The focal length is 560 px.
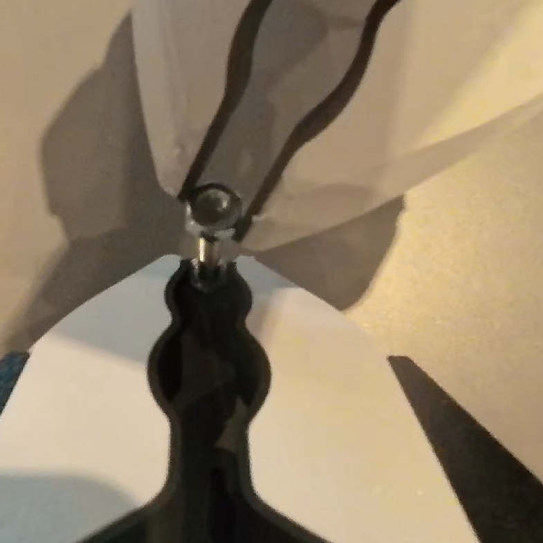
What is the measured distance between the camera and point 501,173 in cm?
16.6

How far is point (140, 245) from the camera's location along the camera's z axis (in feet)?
0.48

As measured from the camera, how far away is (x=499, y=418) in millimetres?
148

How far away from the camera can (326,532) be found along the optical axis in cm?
6.7

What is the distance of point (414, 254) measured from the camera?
0.16m

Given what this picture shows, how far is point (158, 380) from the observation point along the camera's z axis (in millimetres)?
92

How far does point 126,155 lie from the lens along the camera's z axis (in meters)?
0.15
